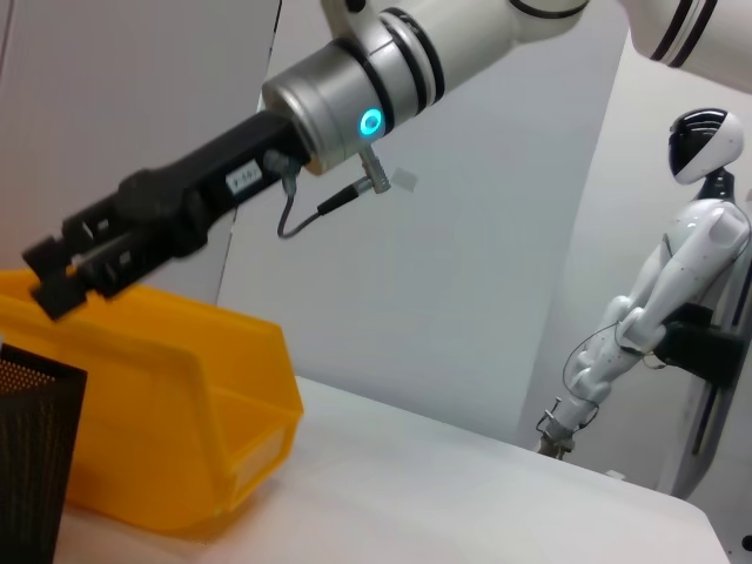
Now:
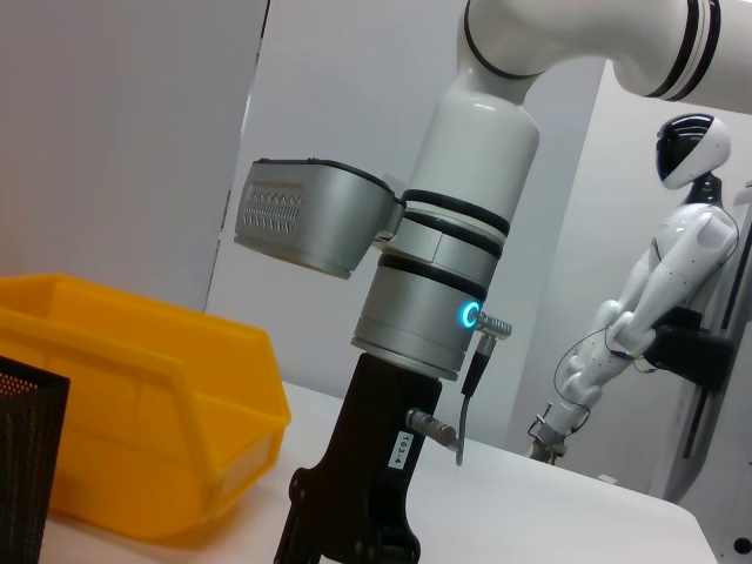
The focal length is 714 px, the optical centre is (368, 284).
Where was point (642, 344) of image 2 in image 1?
[652, 340]
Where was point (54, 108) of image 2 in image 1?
[69, 101]
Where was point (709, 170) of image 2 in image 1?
[721, 166]
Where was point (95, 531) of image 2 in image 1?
[110, 523]
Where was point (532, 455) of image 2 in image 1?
[540, 450]
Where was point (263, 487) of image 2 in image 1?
[276, 479]
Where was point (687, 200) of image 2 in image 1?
[700, 195]
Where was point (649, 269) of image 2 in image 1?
[660, 265]
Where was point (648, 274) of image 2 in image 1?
[659, 270]
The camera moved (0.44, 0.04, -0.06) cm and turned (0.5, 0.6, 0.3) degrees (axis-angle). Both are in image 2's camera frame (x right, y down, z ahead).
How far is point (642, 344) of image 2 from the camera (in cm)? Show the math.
Match in image 1: (652, 340)
Lens distortion: small
Corrected for the turn = (652, 340) rotated by (-0.5, -0.6, -0.3) degrees = (644, 345)
Disparity in x = 644 - 642 = 2 px, too small to triangulate
Depth by eye ~ 189.3 cm
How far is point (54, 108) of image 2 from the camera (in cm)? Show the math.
Match in image 1: (69, 101)
Lens distortion: small
Corrected for the turn = (69, 101) rotated by (-0.5, -0.6, -0.3) degrees = (60, 108)
Disparity in x = 60 - 54 = 6 px, too small to triangulate
Depth by eye ~ 56.5 cm
